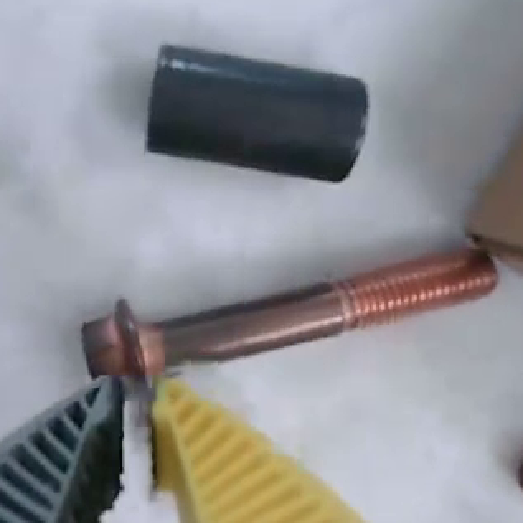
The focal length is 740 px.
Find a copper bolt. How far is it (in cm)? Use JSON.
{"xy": [291, 322], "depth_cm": 13.4}
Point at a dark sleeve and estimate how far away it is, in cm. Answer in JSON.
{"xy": [256, 113], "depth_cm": 11.7}
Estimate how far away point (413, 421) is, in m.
0.146
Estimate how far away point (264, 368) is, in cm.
14.3
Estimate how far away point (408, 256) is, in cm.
14.0
